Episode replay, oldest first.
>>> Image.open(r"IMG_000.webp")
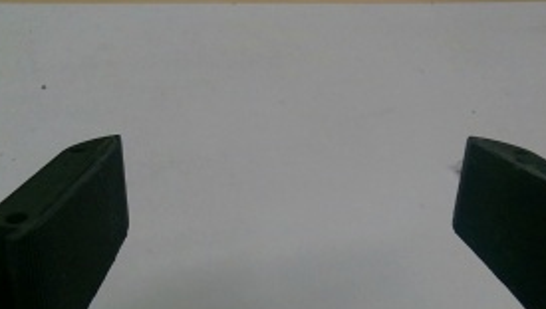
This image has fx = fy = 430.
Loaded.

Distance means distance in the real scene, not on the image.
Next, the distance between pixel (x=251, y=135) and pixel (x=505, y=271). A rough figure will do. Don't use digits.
eighteen centimetres
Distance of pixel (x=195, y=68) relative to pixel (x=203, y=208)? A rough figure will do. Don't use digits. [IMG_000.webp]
twelve centimetres
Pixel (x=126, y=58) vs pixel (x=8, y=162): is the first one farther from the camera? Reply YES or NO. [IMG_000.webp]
YES
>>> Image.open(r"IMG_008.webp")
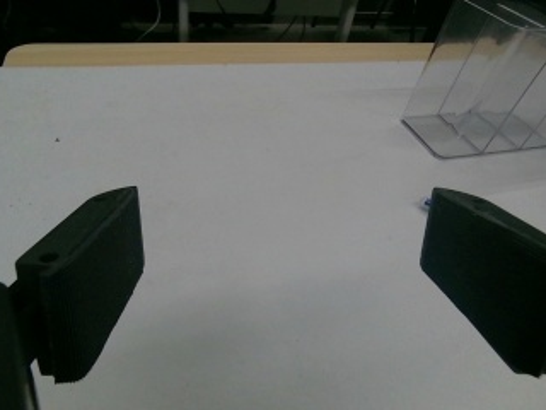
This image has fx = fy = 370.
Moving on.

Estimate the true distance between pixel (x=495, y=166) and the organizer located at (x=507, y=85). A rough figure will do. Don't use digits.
seven centimetres
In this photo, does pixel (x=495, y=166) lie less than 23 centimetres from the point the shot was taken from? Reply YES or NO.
NO
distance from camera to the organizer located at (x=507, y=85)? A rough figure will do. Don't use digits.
twenty-six centimetres
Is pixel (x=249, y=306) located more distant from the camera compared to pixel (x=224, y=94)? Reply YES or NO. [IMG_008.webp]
NO
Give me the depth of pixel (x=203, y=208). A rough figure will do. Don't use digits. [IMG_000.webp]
twenty-one centimetres
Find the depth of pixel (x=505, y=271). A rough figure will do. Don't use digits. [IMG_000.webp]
nine centimetres
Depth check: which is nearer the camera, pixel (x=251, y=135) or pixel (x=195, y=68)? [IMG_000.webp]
pixel (x=251, y=135)
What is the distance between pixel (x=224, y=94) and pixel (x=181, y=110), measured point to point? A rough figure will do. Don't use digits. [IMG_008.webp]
five centimetres
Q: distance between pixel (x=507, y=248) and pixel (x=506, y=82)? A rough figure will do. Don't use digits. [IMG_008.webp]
twenty-three centimetres
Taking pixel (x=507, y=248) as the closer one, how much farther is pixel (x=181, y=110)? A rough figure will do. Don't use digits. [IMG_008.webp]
twenty-two centimetres
